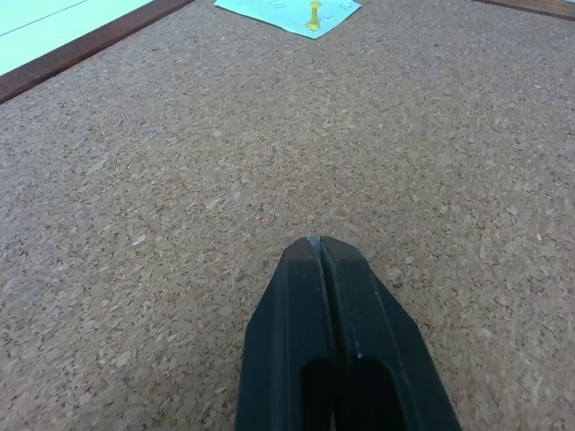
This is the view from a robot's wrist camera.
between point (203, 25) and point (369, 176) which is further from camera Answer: point (203, 25)
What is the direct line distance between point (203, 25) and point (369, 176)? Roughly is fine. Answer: ~139 millimetres
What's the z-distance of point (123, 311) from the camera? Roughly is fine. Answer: ~96 millimetres
